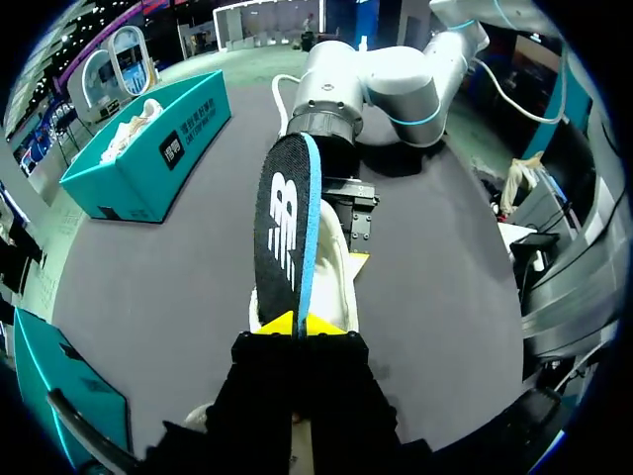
Question: Tell me whether the surface at 180,133 is closer to the camera than the surface at 390,350. Reply YES or NO.
Answer: NO

Question: Is it more than 100 cm from the camera to the surface at 260,131? Reply YES or NO.
Answer: NO

Question: What's the depth of the surface at 131,253 in this frame, in cm? Tell me briefly.
Answer: The depth is 26.2 cm.

Question: Estimate how far from the lens the surface at 226,290 is. Measure in cm. Tell me briefly.
Answer: 24.0 cm, roughly.

Question: What's the depth of the surface at 402,273 in this frame, in cm? Tell me briefly.
Answer: Its depth is about 25.2 cm.

Question: Find the distance between the surface at 212,288 and the camera. Measure in cm. Tell me briefly.
Answer: I'd estimate 24.1 cm.

Question: How far apart, point to point, are the surface at 402,273 and the surface at 180,133, in cm? Tell me briefly.
Answer: The distance is about 42.8 cm.

